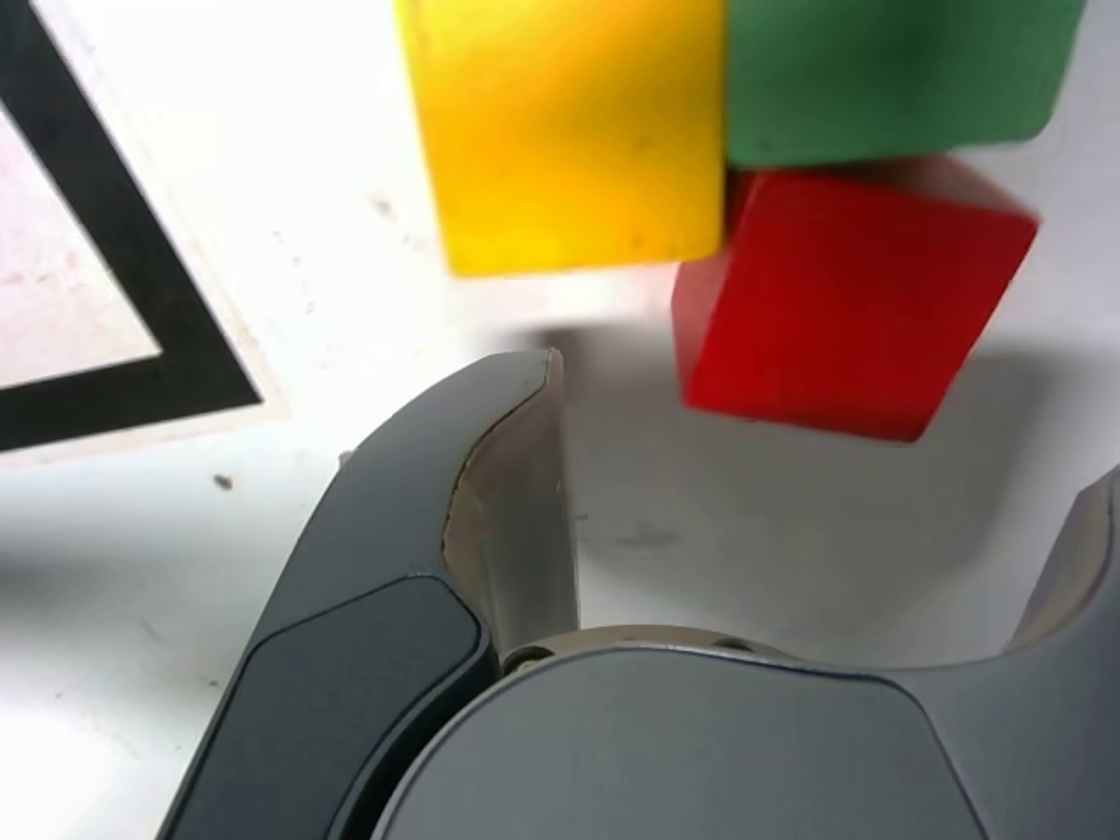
* **grip width for the red cube at column 849, row 298:** 38 millimetres
* **the green cube at column 893, row 72 distance to camera:** 81 millimetres
* **measured depth of the red cube at column 849, row 298:** 97 millimetres
